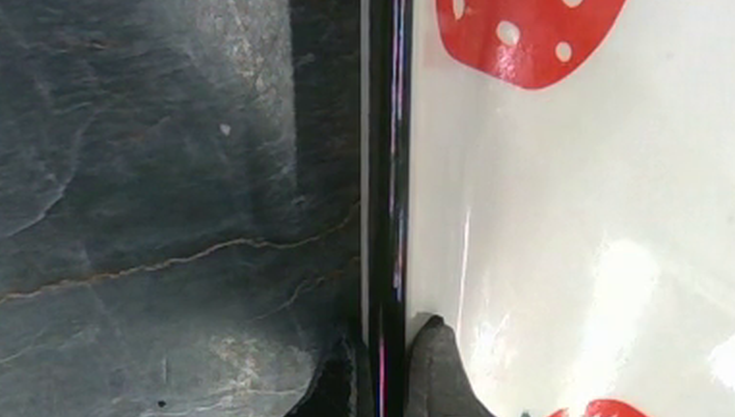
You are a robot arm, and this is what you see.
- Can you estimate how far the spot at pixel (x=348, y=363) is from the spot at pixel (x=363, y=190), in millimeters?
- 29mm
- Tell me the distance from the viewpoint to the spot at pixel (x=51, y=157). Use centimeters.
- 11.1cm
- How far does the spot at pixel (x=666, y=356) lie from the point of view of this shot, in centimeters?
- 19.3cm
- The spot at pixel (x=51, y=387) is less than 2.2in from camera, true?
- No
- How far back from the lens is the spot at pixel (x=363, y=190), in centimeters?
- 13.5cm
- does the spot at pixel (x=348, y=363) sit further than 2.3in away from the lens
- Yes
